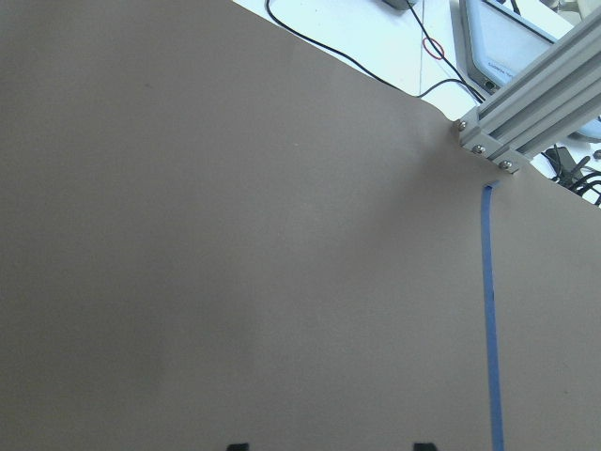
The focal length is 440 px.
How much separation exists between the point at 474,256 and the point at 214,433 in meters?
0.235

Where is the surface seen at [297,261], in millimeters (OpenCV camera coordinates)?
(-2, 20, 265)

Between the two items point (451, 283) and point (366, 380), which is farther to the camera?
point (451, 283)

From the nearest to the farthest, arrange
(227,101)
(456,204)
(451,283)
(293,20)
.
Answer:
(227,101)
(451,283)
(456,204)
(293,20)

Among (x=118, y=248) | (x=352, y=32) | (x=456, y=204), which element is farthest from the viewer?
(x=352, y=32)

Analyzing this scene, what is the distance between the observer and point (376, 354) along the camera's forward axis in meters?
0.262

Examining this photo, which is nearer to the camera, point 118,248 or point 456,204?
point 118,248

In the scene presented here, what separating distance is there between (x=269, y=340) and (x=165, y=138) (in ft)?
0.437

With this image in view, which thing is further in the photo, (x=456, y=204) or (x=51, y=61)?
(x=456, y=204)

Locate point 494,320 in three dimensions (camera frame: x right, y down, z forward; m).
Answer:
(0.141, 0.068, 0.319)

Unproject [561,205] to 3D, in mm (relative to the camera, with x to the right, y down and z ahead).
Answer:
(257, -22, 430)

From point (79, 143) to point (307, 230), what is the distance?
13.9cm

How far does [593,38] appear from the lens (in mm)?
292

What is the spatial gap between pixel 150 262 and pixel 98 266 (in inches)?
0.97

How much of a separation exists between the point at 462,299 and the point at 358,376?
0.110 metres

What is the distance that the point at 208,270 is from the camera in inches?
9.34

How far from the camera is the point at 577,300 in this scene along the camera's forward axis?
1.235 feet

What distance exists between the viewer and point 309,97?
33.3 centimetres

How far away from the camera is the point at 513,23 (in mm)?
767

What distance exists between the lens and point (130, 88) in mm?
265

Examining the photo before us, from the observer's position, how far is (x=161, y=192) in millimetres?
245

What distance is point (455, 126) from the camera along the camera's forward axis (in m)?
0.396

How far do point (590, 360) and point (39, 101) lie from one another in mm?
428
